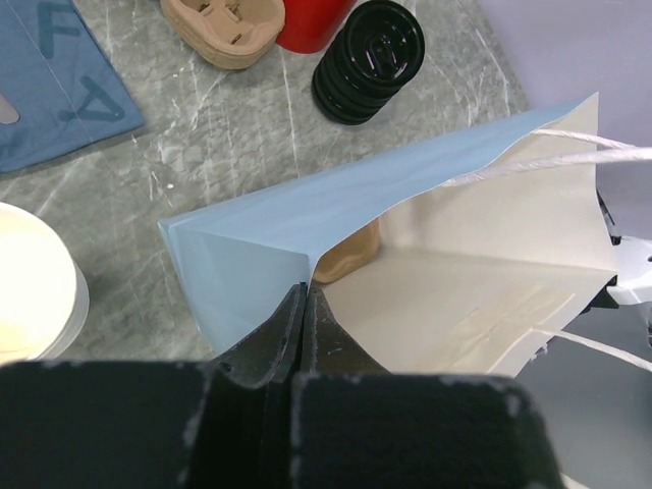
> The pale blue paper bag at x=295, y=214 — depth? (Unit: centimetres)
19.4
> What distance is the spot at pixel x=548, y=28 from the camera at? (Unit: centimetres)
63.3
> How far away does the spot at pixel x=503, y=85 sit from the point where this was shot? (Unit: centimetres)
64.4
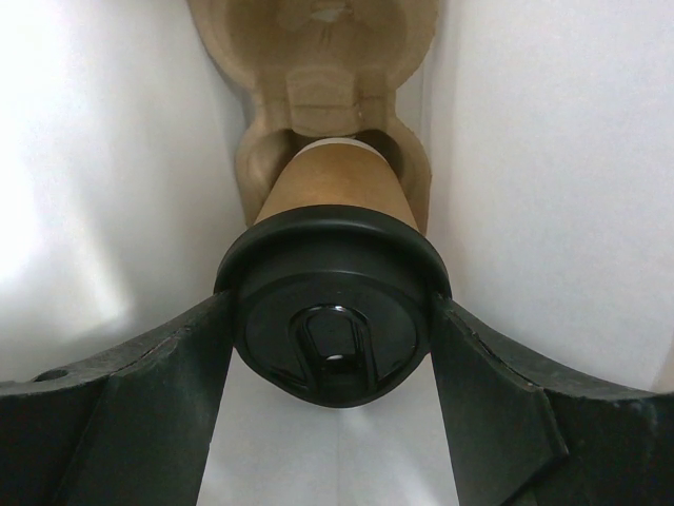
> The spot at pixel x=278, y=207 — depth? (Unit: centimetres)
16.0
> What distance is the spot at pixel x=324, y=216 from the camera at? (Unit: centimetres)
13.1
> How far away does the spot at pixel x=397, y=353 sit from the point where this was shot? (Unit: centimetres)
15.0
